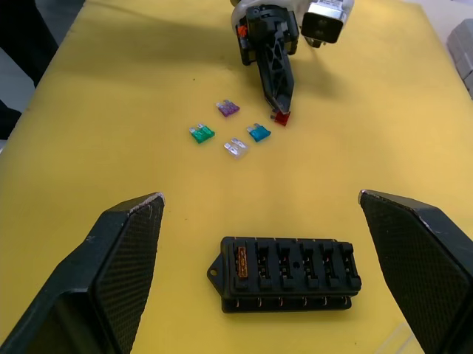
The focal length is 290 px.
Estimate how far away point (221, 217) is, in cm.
22.3
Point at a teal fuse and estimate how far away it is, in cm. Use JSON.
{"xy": [258, 132], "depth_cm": 27.3}
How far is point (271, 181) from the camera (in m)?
0.249
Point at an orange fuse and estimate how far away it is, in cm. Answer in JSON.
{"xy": [240, 262], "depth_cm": 18.5}
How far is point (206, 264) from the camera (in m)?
0.203
